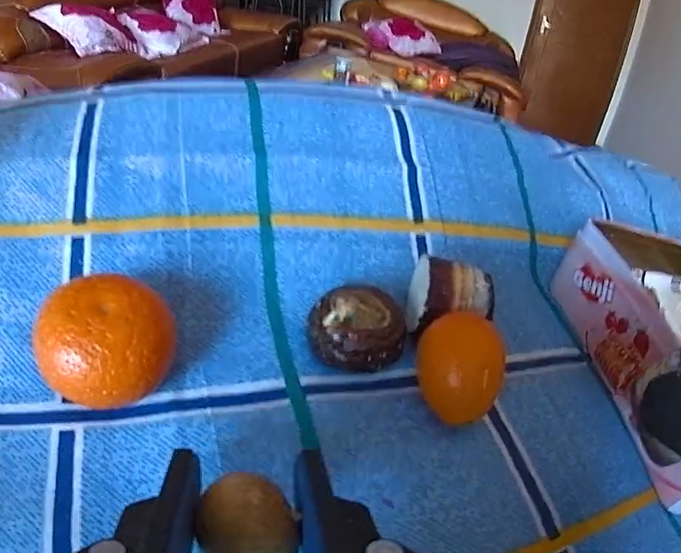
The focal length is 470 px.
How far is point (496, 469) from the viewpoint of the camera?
0.154 metres

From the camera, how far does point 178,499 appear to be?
8.6 centimetres

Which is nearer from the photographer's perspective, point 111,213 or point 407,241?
point 111,213

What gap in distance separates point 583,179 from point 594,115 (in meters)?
4.383

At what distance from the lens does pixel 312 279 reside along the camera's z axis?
200 mm

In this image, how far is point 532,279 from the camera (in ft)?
0.842

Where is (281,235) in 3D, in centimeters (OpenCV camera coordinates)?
(-2.5, -1.8, 20.2)

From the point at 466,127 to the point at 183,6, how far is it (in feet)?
9.103

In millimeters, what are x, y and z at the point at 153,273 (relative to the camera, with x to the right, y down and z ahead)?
(-73, -2, 175)

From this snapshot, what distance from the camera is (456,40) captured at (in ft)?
10.392

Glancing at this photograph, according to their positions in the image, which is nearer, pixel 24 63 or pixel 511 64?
pixel 24 63

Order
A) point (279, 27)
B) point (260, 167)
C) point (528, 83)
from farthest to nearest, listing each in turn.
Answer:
point (528, 83), point (279, 27), point (260, 167)

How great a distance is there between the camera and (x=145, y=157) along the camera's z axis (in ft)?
0.620

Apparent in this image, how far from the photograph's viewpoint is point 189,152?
7.75 inches

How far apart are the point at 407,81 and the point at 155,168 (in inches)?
72.34

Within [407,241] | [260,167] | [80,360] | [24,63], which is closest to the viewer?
[80,360]

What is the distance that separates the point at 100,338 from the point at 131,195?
0.083 m

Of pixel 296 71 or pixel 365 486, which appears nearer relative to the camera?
pixel 365 486

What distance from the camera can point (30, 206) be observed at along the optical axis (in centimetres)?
16.3

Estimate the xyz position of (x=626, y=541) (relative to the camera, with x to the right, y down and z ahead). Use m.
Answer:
(0.119, 0.094, 0.137)

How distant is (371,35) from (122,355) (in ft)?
11.260

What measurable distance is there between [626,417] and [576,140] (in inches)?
178.33

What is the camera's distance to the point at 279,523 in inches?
3.72
